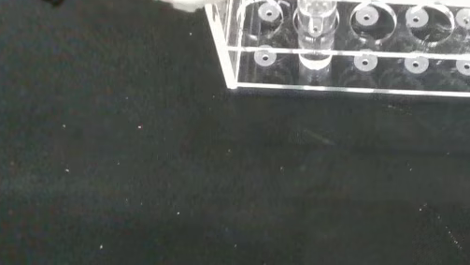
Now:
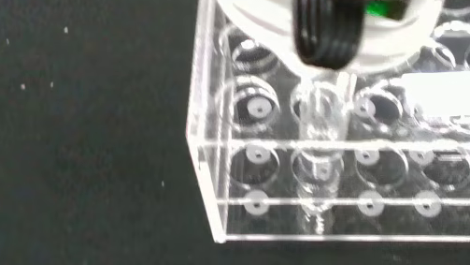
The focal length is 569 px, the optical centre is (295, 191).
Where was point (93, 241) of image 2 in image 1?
[133, 80]
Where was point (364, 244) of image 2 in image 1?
[364, 93]
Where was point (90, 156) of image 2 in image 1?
[129, 8]
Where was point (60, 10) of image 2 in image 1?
out of view
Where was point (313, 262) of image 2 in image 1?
[318, 106]
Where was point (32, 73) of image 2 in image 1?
out of view
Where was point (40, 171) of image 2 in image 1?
[87, 19]
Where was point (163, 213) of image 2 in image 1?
[192, 59]
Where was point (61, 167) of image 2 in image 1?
[104, 16]
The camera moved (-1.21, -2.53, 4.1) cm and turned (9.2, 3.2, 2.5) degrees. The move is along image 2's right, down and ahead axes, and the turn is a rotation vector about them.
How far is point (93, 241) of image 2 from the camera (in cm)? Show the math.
Match in image 1: (133, 80)
Lens distortion: small
With the camera's turn undone = (133, 80) rotated by (-9.2, -3.2, -2.5) degrees = (98, 179)
Shift in y = 179 - 241 = -62 px
Pixels from centre = 179 - 191 = -12 px
Depth = (focal length * move down - pixels from centre * move ahead) / shift = (569 * (-2.53) - (-12) * 4.1) / (-62) = (-1439.57 - (-49.2)) / (-62) = -1390.37 / (-62) = 22.4 cm
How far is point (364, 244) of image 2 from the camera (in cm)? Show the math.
Match in image 1: (364, 93)
Lens distortion: small
With the camera's turn undone = (364, 93) rotated by (-9.2, -3.2, -2.5) degrees = (329, 183)
Shift in y = 183 - 244 = -61 px
Pixels from centre = 183 - 191 = -8 px
Depth = (focal length * move down - pixels from centre * move ahead) / shift = (569 * (-2.53) - (-8) * 4.1) / (-61) = (-1439.57 - (-32.8)) / (-61) = -1406.77 / (-61) = 23.1 cm
